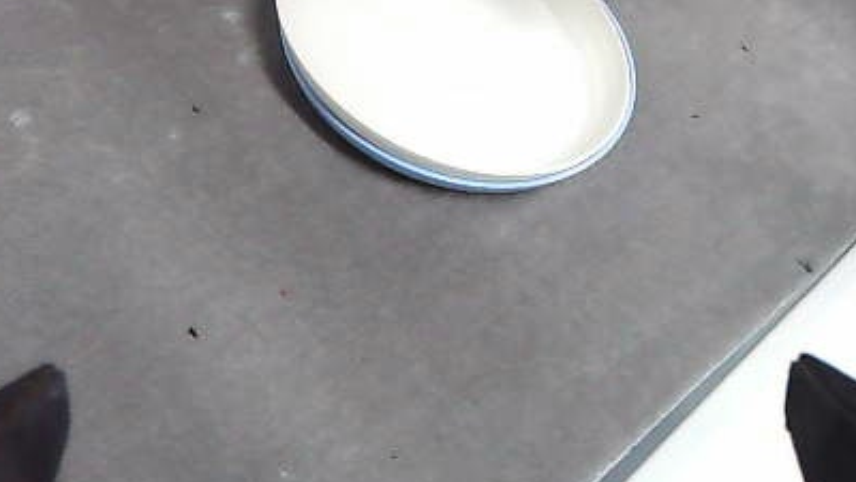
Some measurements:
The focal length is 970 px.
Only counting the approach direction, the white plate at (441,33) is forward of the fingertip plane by forty-three centimetres.
